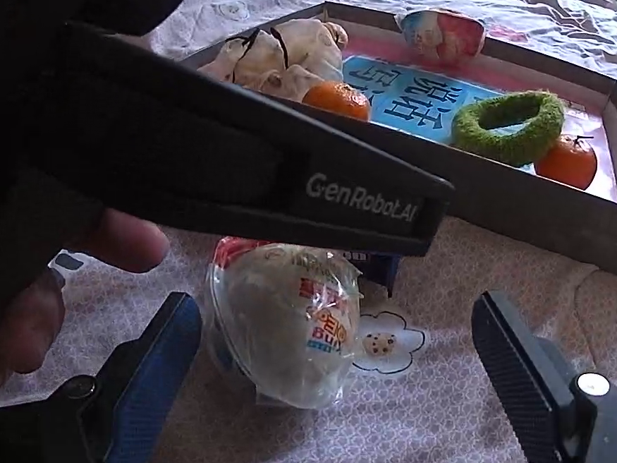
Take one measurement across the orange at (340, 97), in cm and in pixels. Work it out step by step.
Real size: about 3.5 cm
Endpoints: (309, 89), (370, 106)
Size in pixels = sqrt((370 - 309)^2 + (106 - 89)^2) = 63 px
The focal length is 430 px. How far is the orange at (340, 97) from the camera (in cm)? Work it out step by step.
Distance = focal length * real size / size in pixels = 430 * 3.5 / 63 = 23.9 cm
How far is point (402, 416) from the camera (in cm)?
13.1
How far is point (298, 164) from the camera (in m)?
0.063
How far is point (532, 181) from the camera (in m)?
0.184
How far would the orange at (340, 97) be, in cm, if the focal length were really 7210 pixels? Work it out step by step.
Distance = focal length * real size / size in pixels = 7210 * 3.5 / 63 = 400.6 cm
